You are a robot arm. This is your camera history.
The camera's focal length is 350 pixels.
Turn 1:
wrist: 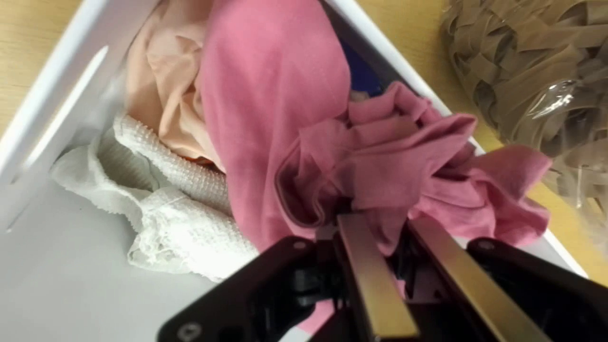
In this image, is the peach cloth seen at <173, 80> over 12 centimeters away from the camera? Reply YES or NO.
YES
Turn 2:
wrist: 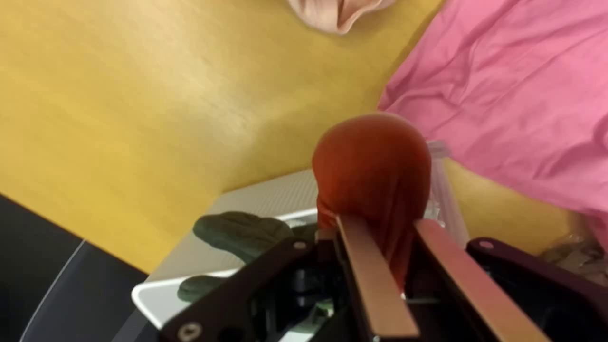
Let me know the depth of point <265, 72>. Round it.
34 centimeters
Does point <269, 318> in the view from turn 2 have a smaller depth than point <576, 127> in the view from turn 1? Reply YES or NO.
YES
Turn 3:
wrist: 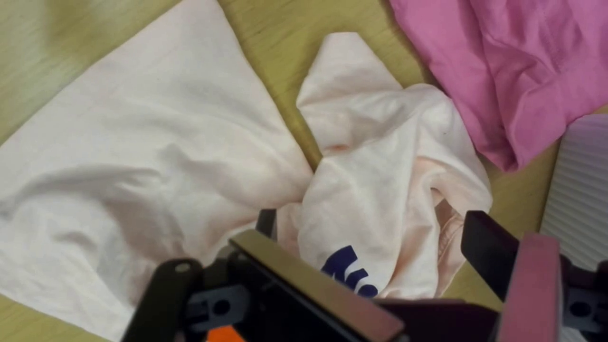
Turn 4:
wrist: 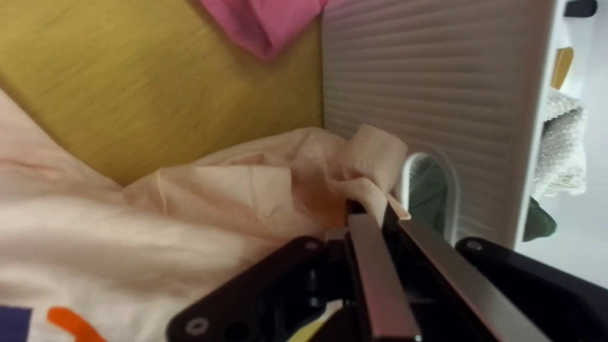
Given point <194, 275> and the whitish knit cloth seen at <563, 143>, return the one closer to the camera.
point <194, 275>
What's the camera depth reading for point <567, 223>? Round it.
48 centimeters
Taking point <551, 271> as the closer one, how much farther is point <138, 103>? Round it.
9 centimeters
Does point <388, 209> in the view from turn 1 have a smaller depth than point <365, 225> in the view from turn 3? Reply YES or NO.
YES
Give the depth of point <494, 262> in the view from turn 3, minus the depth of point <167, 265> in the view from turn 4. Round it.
-3 centimeters
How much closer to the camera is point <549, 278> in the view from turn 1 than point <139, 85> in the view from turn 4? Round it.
9 centimeters
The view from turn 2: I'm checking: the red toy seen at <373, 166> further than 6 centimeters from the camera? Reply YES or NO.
YES
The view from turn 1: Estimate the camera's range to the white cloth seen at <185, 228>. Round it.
28 centimeters
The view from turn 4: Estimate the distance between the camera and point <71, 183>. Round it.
18 centimeters
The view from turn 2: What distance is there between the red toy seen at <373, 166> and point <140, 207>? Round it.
45 centimeters
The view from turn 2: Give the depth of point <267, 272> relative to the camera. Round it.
10 centimeters
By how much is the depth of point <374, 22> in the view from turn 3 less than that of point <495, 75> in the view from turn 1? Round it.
7 centimeters
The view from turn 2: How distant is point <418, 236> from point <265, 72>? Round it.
26 centimeters
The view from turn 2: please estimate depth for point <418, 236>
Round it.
13 centimeters
